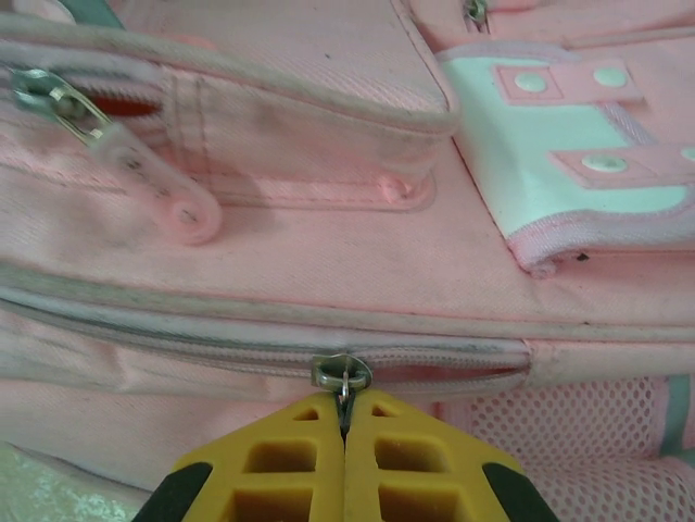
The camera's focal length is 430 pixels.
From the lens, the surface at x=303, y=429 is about 7.4 centimeters away.
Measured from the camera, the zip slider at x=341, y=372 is 9.5 centimeters away.
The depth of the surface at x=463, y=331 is 10.4 centimeters.
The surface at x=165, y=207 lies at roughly 9.8 centimeters from the camera.
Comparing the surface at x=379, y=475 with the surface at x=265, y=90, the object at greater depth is the surface at x=265, y=90.
